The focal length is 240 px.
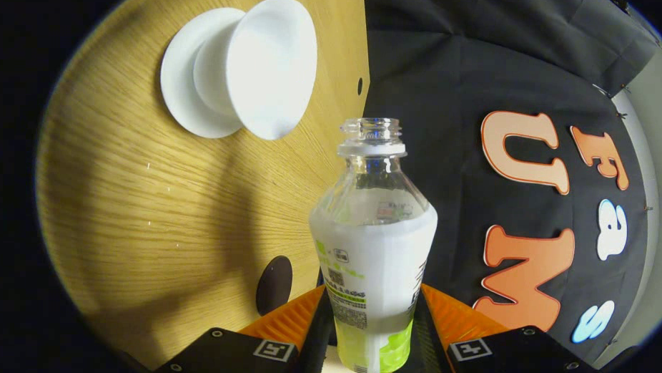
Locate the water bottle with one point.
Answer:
(372,244)

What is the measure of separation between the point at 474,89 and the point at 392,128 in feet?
2.12

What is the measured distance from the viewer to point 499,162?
456 millimetres

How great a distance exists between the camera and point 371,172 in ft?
0.32

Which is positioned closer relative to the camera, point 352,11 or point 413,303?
point 413,303

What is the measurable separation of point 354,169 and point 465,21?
782 mm

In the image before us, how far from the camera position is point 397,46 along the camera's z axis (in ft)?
1.93

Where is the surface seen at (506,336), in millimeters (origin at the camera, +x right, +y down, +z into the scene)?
(65, 70, 52)

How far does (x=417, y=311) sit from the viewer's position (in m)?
0.11

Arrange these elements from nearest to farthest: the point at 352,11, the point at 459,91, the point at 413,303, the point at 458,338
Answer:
the point at 458,338
the point at 413,303
the point at 352,11
the point at 459,91

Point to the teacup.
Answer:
[272,65]

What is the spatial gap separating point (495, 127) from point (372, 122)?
589 millimetres

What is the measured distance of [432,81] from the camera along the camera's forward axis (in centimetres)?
56.3

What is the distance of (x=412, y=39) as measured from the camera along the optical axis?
22.33 inches

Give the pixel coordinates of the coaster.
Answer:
[274,283]

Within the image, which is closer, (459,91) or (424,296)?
(424,296)

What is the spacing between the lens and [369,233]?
8.3 centimetres

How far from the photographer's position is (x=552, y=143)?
0.42 metres

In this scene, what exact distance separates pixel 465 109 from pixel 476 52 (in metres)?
0.28

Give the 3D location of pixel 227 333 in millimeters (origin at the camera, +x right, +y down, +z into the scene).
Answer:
(-49, 71, 73)
